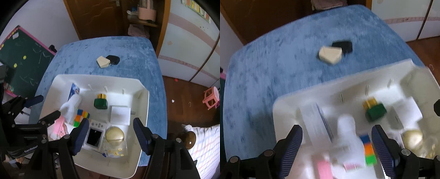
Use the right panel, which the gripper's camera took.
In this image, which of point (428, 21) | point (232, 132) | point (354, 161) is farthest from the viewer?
point (428, 21)

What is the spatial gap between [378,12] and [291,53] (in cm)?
77.7

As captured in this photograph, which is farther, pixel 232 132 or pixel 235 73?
pixel 235 73

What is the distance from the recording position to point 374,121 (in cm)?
23.1

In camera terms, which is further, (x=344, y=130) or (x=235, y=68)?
(x=235, y=68)

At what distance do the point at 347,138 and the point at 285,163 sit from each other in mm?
121

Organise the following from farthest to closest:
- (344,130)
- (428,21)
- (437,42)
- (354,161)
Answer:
(437,42) > (428,21) > (344,130) > (354,161)

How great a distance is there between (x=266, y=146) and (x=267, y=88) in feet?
0.514

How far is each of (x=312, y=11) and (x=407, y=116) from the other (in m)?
1.394

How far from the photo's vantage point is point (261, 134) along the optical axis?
0.270 meters

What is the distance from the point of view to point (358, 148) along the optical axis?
0.168 meters

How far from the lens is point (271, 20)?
1.136 m

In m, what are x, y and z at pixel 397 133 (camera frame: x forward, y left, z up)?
(0.210, -0.127, -0.084)

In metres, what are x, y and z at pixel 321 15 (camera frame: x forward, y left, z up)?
(0.458, 0.039, 0.300)

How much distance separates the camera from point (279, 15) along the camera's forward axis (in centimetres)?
112.5

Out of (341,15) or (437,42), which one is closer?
(341,15)

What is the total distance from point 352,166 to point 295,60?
30.5 cm

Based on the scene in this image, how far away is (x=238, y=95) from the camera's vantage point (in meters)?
0.334

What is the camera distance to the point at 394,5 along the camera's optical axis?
733mm

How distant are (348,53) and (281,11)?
118.5 centimetres

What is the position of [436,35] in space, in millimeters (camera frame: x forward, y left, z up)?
(1179, -1445, 760)

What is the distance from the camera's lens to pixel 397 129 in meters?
0.233

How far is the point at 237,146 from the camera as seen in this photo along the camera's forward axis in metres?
0.260
